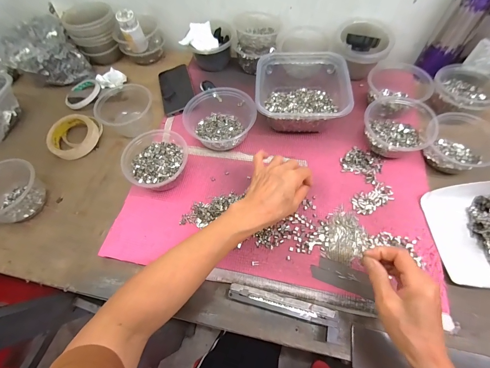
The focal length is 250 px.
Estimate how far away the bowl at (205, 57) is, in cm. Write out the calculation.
Edges: (196, 63), (232, 29)
True size ≈ 11.4 cm
Size in pixels = √((232 − 196)² + (63 − 29)²) = 50 px
Depth = focal length × true size ÷ size in pixels = 250 × 11.4 ÷ 50 = 57.0 cm
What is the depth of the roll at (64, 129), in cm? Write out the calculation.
Edges: (46, 136), (101, 136)
True size ≈ 11.5 cm
Size in pixels = 101 − 46 = 55 px
Depth = focal length × true size ÷ size in pixels = 250 × 11.5 ÷ 55 = 52.3 cm
